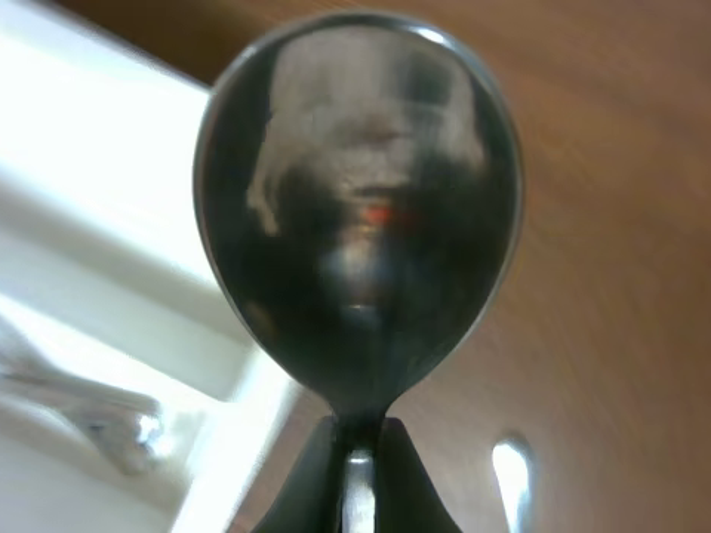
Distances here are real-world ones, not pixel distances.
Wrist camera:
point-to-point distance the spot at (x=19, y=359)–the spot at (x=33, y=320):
2.2 cm.
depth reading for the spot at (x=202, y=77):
24.4 cm.
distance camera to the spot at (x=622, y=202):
24.8 cm.
